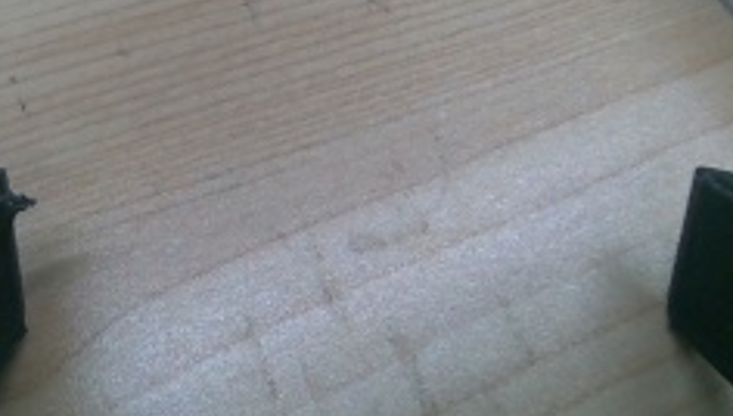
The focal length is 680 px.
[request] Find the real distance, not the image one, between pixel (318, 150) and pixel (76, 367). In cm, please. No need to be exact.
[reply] 5 centimeters
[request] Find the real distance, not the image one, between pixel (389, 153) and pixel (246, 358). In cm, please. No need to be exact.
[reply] 4 centimeters
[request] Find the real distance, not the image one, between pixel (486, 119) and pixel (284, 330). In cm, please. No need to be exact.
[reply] 5 centimeters
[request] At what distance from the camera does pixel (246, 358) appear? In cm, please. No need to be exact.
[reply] 10 centimeters
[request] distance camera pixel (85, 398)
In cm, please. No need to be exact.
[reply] 9 centimeters
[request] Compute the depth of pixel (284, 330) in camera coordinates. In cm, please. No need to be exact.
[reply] 10 centimeters
